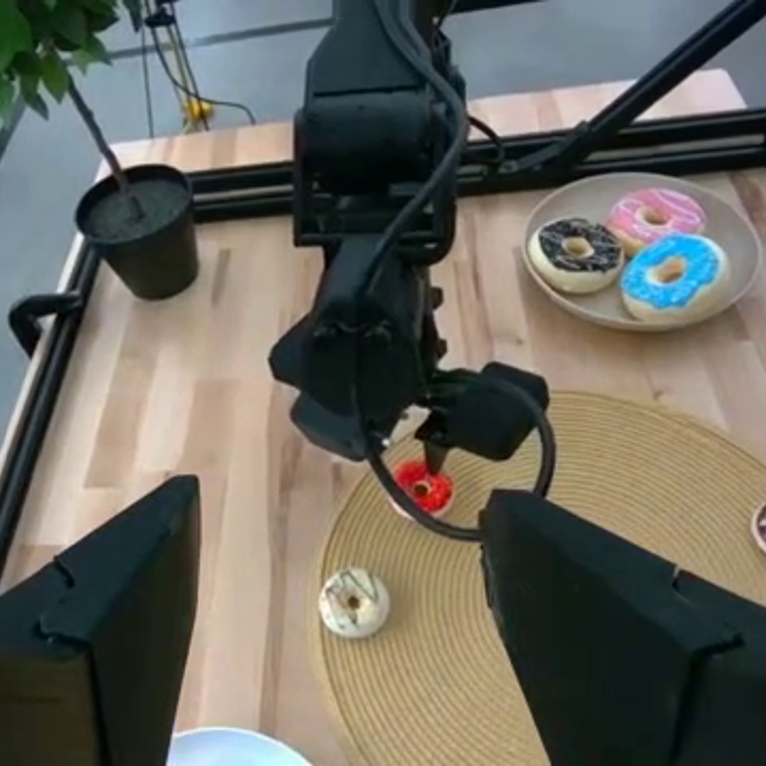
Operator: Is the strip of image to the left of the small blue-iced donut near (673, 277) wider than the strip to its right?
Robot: Yes.
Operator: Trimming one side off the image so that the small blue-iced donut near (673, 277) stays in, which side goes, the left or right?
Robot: Left.
